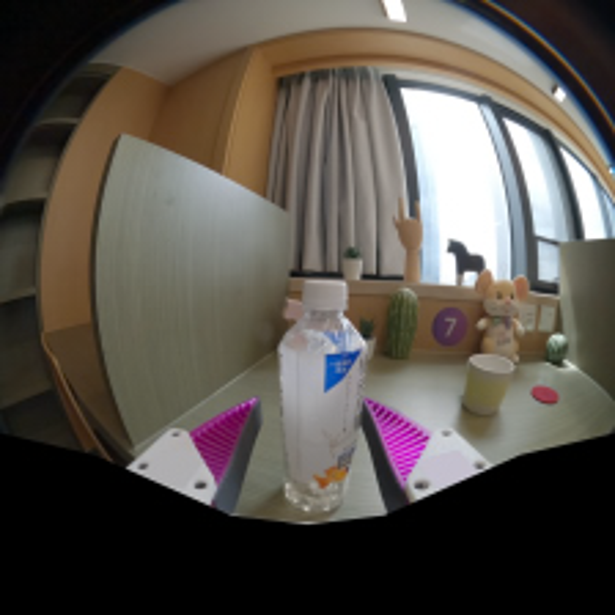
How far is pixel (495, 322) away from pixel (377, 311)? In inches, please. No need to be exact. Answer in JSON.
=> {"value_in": 14}
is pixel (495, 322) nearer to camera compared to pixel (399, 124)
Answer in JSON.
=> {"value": true}
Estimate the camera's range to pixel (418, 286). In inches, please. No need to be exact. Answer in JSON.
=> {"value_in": 25}
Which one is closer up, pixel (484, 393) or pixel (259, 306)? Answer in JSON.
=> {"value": "pixel (484, 393)"}
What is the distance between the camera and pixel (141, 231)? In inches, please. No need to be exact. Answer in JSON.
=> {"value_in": 9}
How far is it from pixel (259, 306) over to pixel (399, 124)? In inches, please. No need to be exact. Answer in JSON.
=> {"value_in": 50}
